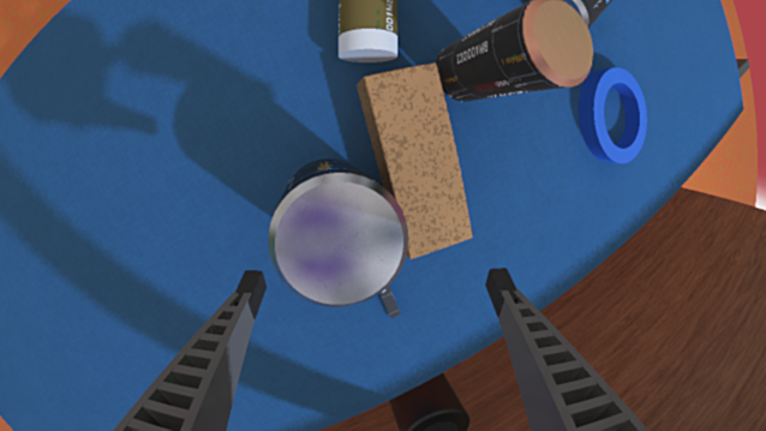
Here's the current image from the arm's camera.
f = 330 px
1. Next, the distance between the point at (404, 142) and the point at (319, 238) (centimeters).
10.5 centimeters
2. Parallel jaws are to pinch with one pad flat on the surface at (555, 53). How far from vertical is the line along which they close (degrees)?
0 degrees
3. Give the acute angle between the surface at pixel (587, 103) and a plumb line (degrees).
1 degree
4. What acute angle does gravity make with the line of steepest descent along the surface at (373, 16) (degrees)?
89 degrees
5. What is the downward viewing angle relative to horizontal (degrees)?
71 degrees
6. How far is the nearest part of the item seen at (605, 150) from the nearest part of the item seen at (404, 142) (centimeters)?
17.5 centimeters
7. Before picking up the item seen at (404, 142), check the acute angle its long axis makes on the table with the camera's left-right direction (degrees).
75 degrees
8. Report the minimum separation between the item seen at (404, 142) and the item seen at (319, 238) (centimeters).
1.1 centimeters
